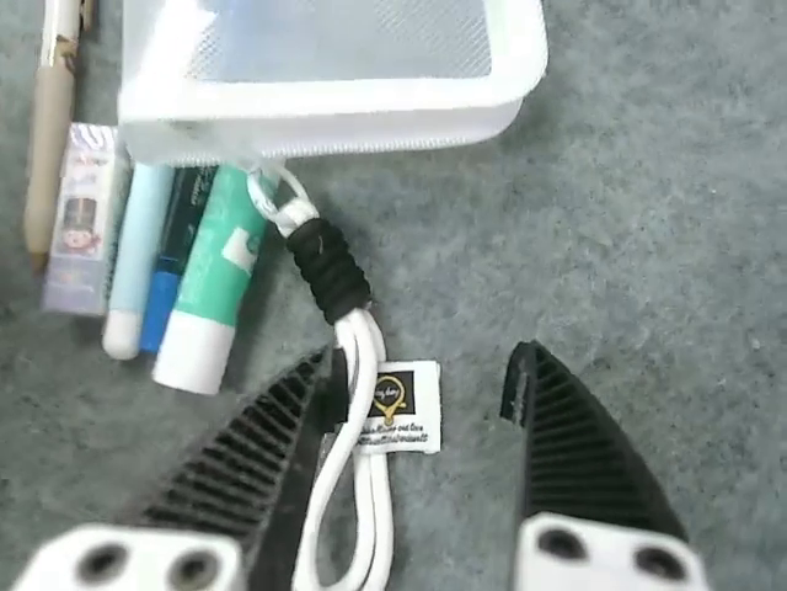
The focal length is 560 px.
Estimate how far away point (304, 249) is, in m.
0.167
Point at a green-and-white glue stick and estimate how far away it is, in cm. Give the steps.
Pixel: (192, 357)
Endpoints: (183, 389), (247, 176)
Span in the image = sqrt((247 - 183)**2 + (389 - 176)**2) = 222 px
Actual span ~ 6.5 cm
Depth = focal length * actual span / span in the image = 560 * 6.5 / 222 = 16.4 cm
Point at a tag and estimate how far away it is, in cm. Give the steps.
Pixel: (402, 424)
Endpoints: (399, 362), (399, 451)
Span in the image = 451 - 362 = 89 px
Actual span ~ 2.7 cm
Depth = focal length * actual span / span in the image = 560 * 2.7 / 89 = 17.0 cm
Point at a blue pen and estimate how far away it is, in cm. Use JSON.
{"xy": [151, 185], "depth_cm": 17.0}
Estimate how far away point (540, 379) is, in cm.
12.1
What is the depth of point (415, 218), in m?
0.186
